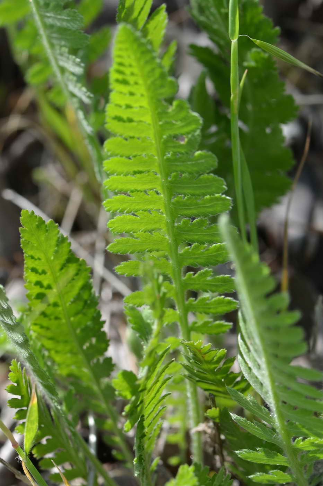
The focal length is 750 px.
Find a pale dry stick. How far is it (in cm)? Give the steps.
Pixel: (288, 208)
Opposite edges: (282, 291), (310, 119)
Size in pixels = √((310 − 282)² + (291 − 119)²) = 174 px
Actual size ≈ 5.9 cm
Depth = focal length × actual size / size in pixels = 750 × 5.9 / 174 = 25.4 cm
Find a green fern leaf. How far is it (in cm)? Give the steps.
Pixel: (158, 180)
Opposite edges: (131, 3), (196, 449)
Size in pixels = √((196 − 131)² + (449 − 3)²) = 451 px
Actual size ≈ 11.0 cm
Depth = focal length × actual size / size in pixels = 750 × 11.0 / 451 = 18.3 cm
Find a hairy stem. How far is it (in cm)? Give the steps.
Pixel: (179, 287)
Opposite edges: (147, 89), (202, 462)
Size in pixels = √((202 − 147)² + (462 − 89)²) = 377 px
Actual size ≈ 10.2 cm
Depth = focal length × actual size / size in pixels = 750 × 10.2 / 377 = 20.3 cm
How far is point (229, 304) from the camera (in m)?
0.20
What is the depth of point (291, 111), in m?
0.24
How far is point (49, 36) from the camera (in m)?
0.23
